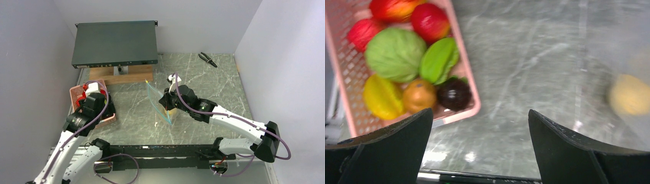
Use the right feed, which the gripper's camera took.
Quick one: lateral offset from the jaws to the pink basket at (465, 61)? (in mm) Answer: 33 millimetres left
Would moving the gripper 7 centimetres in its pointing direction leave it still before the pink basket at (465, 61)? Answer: yes
